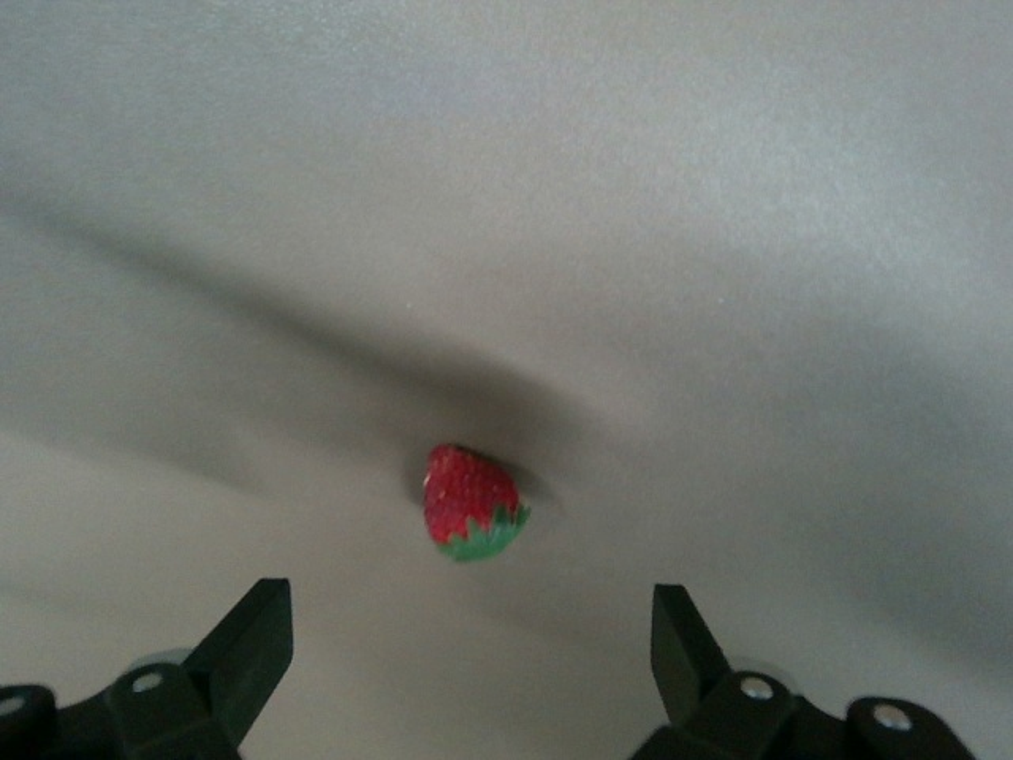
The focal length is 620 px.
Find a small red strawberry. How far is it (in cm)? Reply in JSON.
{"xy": [477, 513], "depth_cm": 18.3}
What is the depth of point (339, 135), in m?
0.166
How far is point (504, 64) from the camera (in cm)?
16.0
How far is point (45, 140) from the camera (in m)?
0.167
